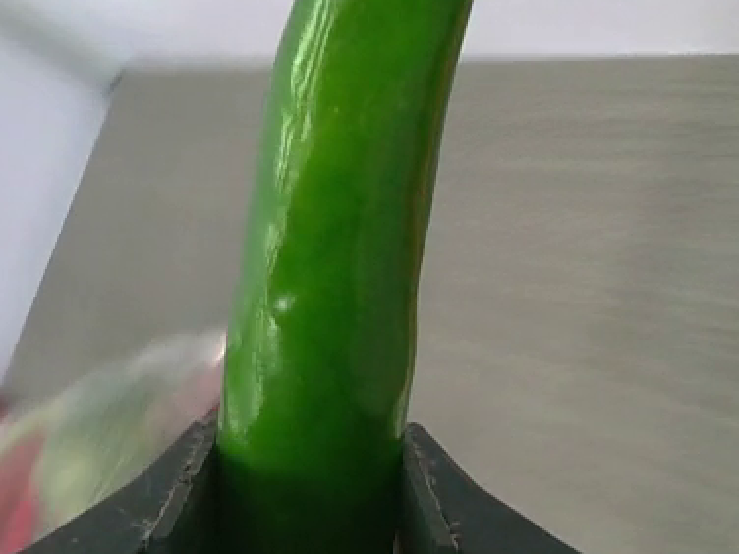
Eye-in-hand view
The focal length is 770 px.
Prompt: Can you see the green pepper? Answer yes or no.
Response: Yes.

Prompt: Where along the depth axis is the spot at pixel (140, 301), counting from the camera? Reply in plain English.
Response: Looks like 74.6 centimeters.

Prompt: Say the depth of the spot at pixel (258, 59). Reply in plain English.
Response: About 75.5 centimeters from the camera.

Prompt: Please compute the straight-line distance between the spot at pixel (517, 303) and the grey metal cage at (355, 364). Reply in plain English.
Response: There isn't a grey metal cage in this view.

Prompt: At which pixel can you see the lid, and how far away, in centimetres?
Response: The camera can't see the lid from here.

